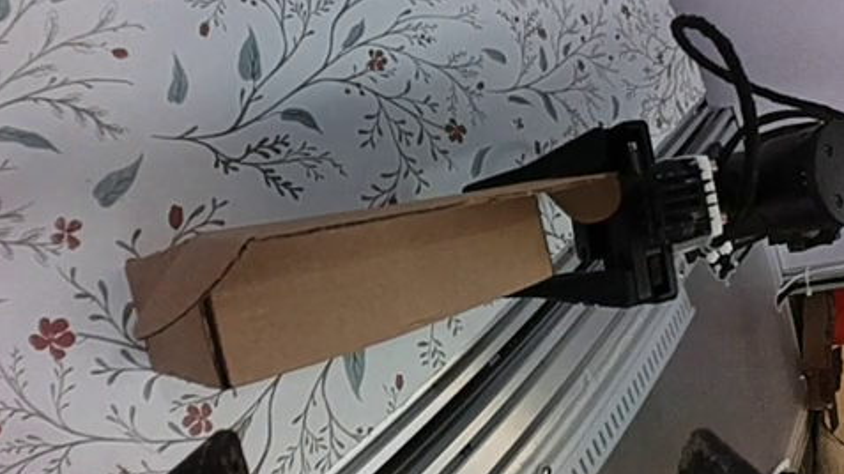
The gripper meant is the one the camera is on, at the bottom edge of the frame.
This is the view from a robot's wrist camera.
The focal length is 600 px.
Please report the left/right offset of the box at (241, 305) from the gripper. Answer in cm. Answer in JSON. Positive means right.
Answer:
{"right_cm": -7.3}
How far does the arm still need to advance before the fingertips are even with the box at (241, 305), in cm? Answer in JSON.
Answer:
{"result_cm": 8.7}
